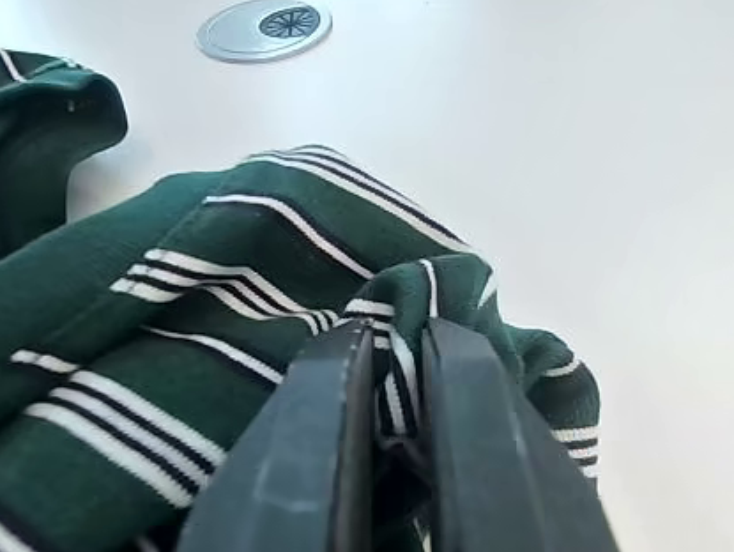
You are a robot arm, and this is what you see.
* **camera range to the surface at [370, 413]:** 81 millimeters
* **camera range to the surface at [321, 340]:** 87 millimeters
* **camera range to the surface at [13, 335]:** 99 millimeters
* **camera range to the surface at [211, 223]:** 110 millimeters
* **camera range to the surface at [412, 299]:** 101 millimeters
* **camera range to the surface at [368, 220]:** 118 millimeters
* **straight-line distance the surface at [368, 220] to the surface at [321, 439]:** 63 millimeters
